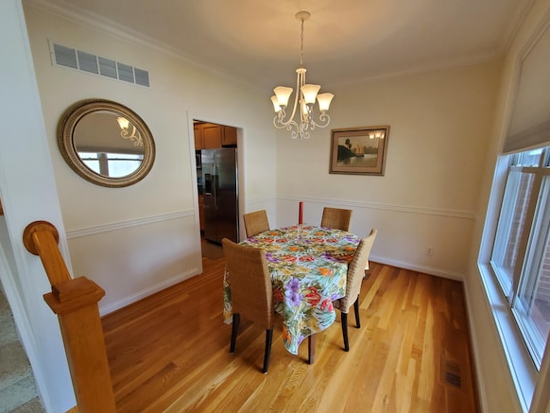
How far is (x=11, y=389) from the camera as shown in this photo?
91 cm

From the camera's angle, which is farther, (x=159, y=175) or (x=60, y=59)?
(x=159, y=175)

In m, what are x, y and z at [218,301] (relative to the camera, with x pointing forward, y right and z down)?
(2.55, -0.60, 1.02)

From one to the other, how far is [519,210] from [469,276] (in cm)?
122

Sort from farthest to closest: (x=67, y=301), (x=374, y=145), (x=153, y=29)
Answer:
(x=374, y=145)
(x=153, y=29)
(x=67, y=301)

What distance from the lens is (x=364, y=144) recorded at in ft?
11.1

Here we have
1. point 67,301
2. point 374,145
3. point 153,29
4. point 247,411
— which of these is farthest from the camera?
point 374,145

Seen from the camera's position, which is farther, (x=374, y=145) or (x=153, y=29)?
(x=374, y=145)

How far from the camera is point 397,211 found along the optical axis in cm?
326

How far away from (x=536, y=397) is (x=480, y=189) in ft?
8.23

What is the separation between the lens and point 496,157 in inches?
83.5

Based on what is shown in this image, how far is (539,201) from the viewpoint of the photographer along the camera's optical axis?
1319 mm

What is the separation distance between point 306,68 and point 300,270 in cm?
253

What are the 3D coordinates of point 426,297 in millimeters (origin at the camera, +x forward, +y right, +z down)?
(2619, 1678, 1008)

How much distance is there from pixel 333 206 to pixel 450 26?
237cm

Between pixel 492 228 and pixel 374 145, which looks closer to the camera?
pixel 492 228

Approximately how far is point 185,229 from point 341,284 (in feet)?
6.63

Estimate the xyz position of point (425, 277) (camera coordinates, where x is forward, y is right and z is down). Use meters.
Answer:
(3.07, 1.95, 0.92)

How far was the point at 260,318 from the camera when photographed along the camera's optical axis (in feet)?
5.29

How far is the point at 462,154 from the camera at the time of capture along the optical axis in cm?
278

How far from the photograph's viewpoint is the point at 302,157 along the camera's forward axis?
3973 millimetres

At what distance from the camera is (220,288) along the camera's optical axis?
2804 mm

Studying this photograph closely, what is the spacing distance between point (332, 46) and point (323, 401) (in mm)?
2994
